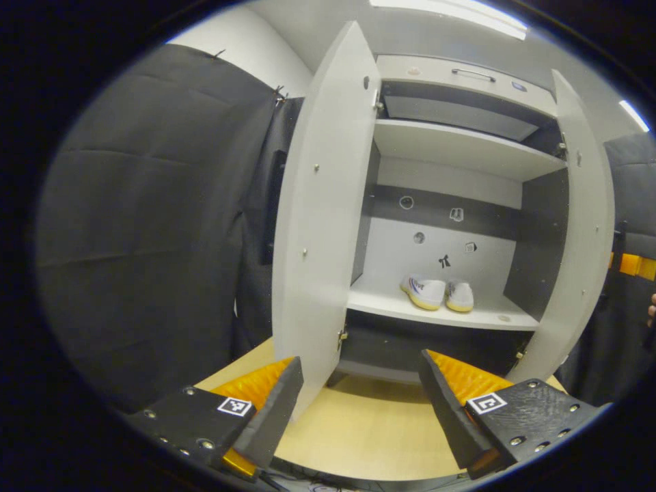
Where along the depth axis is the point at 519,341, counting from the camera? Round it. 38 centimetres.
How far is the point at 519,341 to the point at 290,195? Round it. 70 centimetres.
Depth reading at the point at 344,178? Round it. 32 centimetres.
